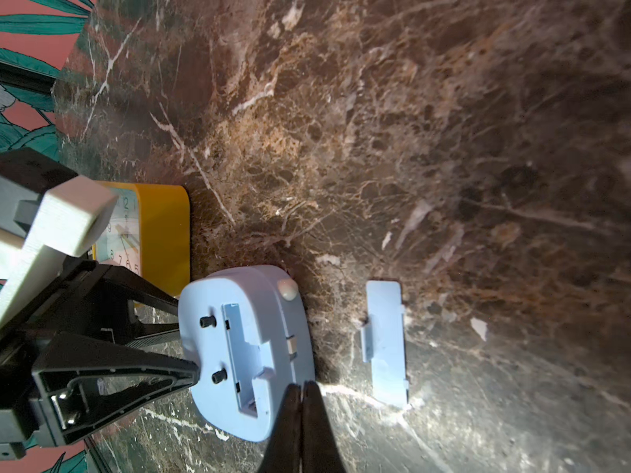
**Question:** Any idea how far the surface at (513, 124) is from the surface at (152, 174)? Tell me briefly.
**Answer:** Best guess: 0.303 meters.

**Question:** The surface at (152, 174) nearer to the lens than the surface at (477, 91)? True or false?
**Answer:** False.

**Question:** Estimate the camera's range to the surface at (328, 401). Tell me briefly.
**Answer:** 0.158 meters, roughly.

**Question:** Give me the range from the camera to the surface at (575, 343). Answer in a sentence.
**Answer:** It's 0.095 meters away.

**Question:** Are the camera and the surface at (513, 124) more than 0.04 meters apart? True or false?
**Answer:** True.

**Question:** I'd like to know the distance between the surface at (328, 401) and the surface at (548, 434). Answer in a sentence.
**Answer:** They're about 0.099 meters apart.

